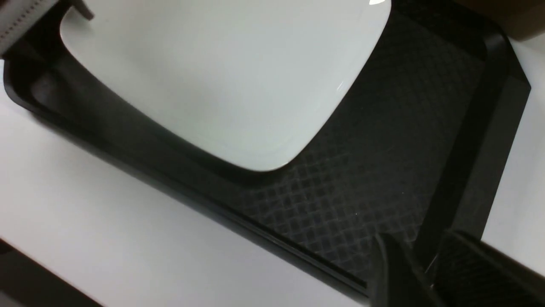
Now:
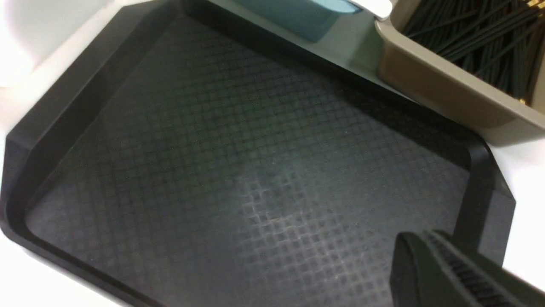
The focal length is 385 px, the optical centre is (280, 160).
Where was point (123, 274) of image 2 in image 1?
[128, 142]
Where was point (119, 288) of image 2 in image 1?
[124, 154]
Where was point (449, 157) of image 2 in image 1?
[463, 47]
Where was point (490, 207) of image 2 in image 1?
[503, 92]
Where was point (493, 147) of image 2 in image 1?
[514, 41]
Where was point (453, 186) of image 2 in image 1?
[466, 75]
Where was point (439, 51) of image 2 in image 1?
out of view
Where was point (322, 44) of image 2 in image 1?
out of view
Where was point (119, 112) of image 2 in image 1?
out of view
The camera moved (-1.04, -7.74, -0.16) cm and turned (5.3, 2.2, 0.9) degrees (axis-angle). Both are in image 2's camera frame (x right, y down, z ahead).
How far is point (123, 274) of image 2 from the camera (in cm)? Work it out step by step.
Match in image 1: (128, 142)
Lens distortion: small
Without the rotation = (128, 142) rotated by (-5.3, -2.2, -0.9) degrees = (111, 180)
Disparity in y = 180 - 274 = -94 px
Pixels from centre = 180 - 160 = 20 px
Depth = (focal length * move down - pixels from centre * move ahead) / disparity = (385 * (-7.74) - 20 * (-0.16)) / (-94) = (-2979.9 - (-3.2)) / (-94) = -2976.7 / (-94) = 31.7 cm
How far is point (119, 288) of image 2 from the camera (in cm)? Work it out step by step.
Match in image 1: (124, 154)
Lens distortion: small
Without the rotation = (124, 154) rotated by (-5.3, -2.2, -0.9) degrees = (106, 192)
Disparity in y = 192 - 288 = -96 px
Pixels from centre = 192 - 160 = 32 px
Depth = (focal length * move down - pixels from centre * move ahead) / disparity = (385 * (-7.74) - 32 * (-0.16)) / (-96) = (-2979.9 - (-5.12)) / (-96) = -2974.78 / (-96) = 31.0 cm
